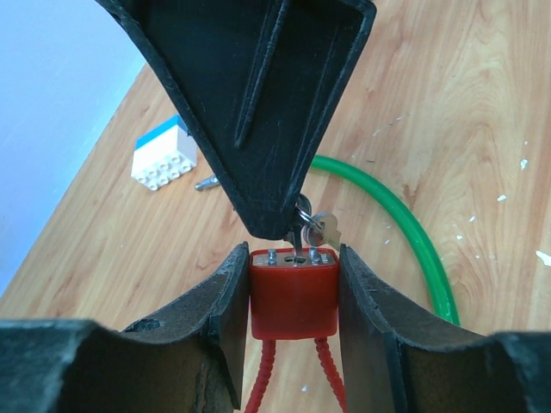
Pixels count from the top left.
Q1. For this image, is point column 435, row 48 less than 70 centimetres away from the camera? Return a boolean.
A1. true

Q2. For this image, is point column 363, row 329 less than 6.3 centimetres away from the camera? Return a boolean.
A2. false

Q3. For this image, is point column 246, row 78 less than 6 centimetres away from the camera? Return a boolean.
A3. false

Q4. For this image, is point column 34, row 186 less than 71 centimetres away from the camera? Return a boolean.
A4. true

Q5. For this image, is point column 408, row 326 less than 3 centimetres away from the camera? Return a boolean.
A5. false

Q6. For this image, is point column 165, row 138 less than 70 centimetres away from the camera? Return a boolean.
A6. true

